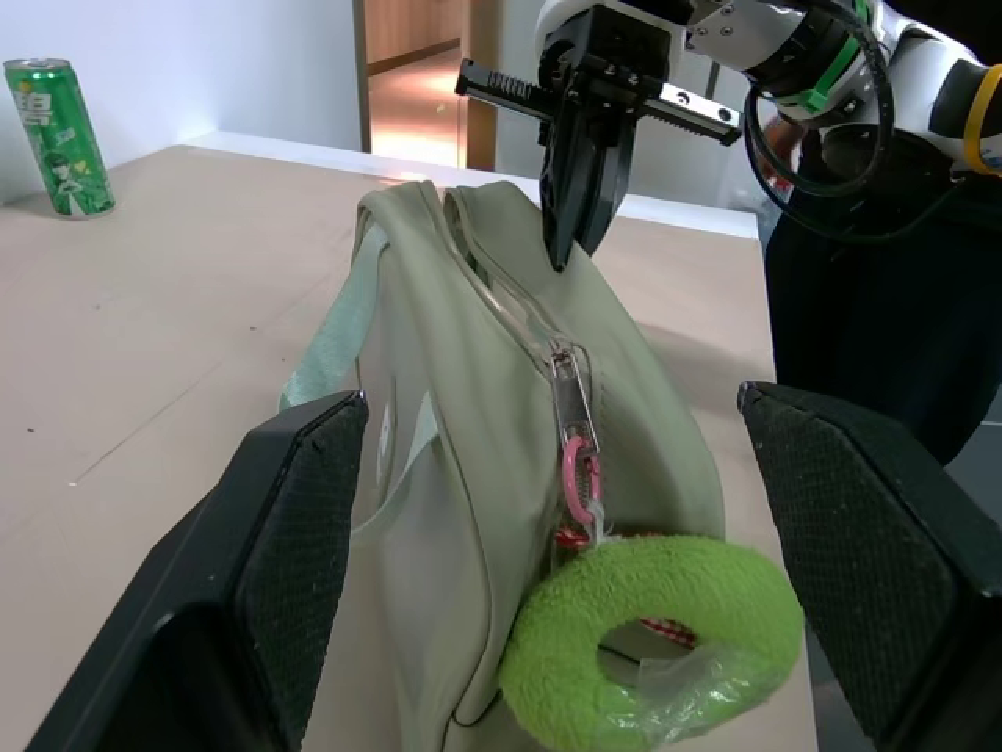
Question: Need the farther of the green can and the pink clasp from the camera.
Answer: the green can

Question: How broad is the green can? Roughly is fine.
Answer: about 5 cm

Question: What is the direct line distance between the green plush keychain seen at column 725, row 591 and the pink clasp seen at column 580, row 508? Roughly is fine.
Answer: about 4 cm

